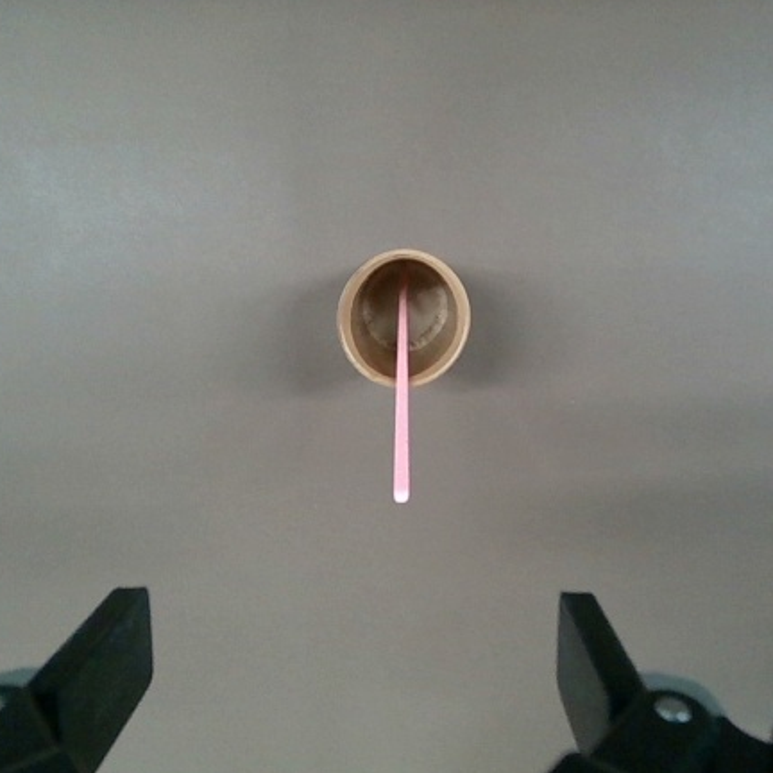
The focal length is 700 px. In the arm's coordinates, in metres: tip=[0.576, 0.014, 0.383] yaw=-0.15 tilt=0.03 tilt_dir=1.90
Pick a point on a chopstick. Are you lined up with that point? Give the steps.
Chopstick: at (403, 433)
Spot straight below the gripper: (396, 388)
Gap right in the image ≈ 0.007 m
Gap up in the image ≈ -0.003 m
Image right, in the arm's axes = (cos(yaw), sin(yaw)) = (cos(-0.15), sin(-0.15)) = (0.989, -0.149)
Image up, in the arm's axes = (-sin(yaw), cos(yaw)) = (0.149, 0.989)
Move = gap right * image right + gap up * image up = 0.007 * (0.989, -0.149) + (-0.003) * (0.149, 0.989) = (0.006, -0.004) m
Goal = tip + move = (0.576, 0.014) + (0.006, -0.004) = (0.582, 0.010) m
Length of the move = sqrt(0.006^2 + (-0.004)^2) = 0.007 m
Lined up (within 0.02 m)? 0.007 < 0.02, so yes
